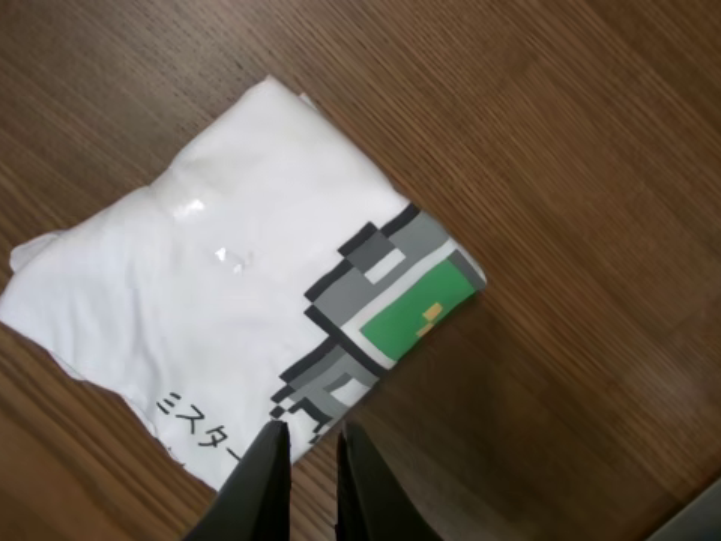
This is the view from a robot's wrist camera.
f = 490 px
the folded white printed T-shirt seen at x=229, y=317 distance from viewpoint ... 21.9 centimetres
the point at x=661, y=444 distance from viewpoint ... 29.3 centimetres
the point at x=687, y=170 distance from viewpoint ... 26.3 centimetres
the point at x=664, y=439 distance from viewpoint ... 29.3 centimetres
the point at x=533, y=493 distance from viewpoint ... 29.3 centimetres
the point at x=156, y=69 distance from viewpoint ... 23.0 centimetres
